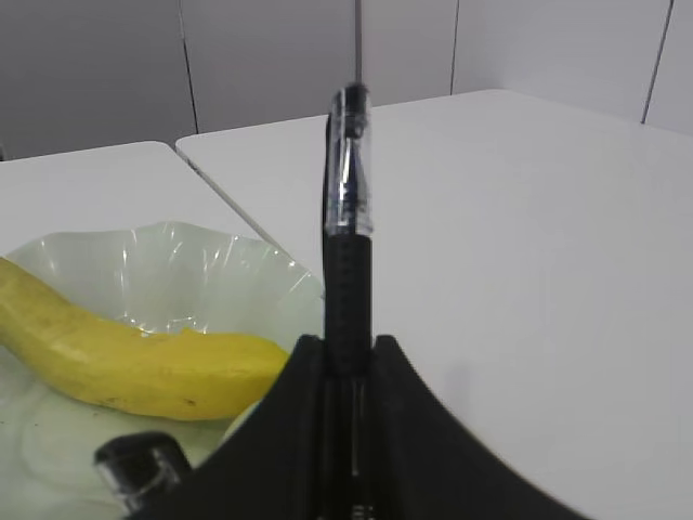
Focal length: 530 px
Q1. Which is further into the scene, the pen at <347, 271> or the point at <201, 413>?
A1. the point at <201, 413>

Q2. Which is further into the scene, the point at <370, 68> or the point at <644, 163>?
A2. the point at <370, 68>

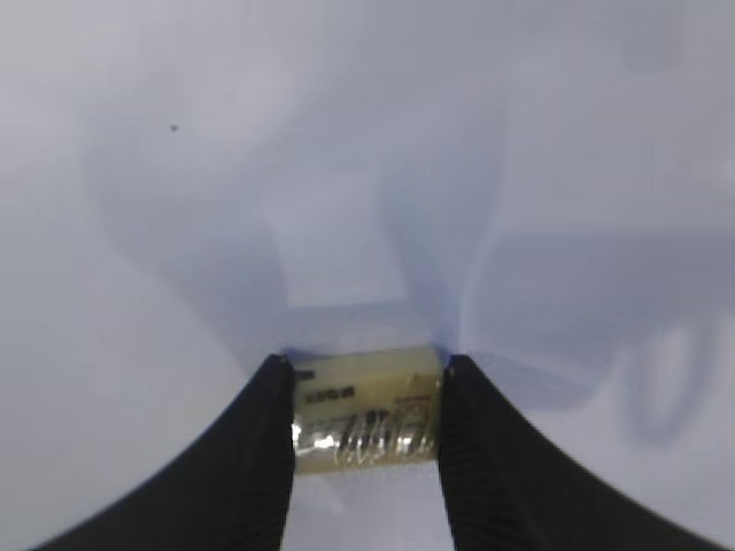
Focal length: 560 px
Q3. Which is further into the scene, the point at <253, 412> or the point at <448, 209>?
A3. the point at <448, 209>

